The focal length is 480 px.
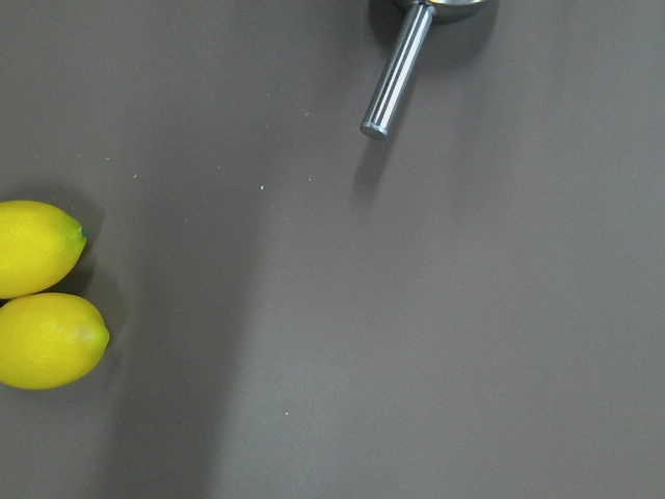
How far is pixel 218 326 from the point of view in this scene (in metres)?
0.373

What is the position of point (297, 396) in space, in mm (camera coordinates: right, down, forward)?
(-28, 116, 375)

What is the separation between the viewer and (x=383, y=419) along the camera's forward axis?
0.375 m

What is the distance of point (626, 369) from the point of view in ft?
1.227

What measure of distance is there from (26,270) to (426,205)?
0.939 ft

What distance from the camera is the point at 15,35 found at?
0.368 meters

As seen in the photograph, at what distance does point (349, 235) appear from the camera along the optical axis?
1.220ft

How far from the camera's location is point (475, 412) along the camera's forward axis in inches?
14.77

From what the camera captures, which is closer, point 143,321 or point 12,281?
point 12,281

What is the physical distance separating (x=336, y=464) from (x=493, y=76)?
1.064 ft

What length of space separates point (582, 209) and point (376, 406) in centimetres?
22.1

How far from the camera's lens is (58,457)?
0.376 m

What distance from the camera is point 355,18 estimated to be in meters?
0.368

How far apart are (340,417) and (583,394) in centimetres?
19.1

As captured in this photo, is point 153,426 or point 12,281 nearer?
point 12,281

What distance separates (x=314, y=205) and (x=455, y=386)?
0.179 meters

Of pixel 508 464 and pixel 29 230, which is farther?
pixel 508 464

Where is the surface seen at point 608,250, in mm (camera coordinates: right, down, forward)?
(213, 2, 372)

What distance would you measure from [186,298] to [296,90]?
0.182 meters

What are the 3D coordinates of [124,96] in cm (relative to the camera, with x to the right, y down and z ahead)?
(-16.1, -11.7, 36.9)

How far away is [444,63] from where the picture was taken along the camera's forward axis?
0.369m
